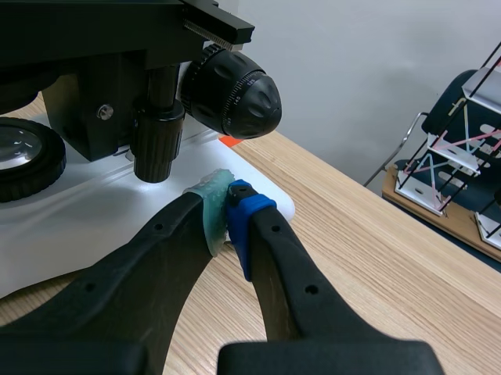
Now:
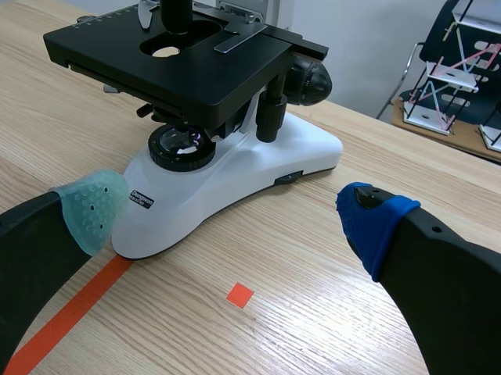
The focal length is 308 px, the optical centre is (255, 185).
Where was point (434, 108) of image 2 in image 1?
[429, 183]
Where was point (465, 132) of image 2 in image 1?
[459, 217]
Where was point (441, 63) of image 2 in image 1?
[443, 137]
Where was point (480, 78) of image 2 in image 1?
[482, 163]
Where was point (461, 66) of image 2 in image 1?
[464, 145]
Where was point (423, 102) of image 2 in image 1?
[418, 175]
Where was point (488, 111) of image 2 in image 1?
[487, 199]
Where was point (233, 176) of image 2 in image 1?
[80, 226]
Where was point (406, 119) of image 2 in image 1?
[398, 189]
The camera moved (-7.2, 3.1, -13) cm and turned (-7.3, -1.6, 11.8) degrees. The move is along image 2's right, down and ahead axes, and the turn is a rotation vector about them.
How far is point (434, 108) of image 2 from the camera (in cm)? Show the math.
Match in image 1: (429, 183)
Lens distortion: small
Corrected for the turn = (429, 183) rotated by (7.3, 1.6, -11.8) degrees = (435, 106)
Shift in y = 106 − 108 = -2 px, too small to triangulate
Depth by eye ≈ 114.6 cm
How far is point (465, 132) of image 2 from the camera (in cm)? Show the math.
Match in image 1: (459, 217)
Lens distortion: small
Corrected for the turn = (459, 217) rotated by (7.3, 1.6, -11.8) degrees = (471, 134)
Shift in x = 471 − 465 = 6 px, too small to triangulate
Depth by eye ≈ 108.9 cm
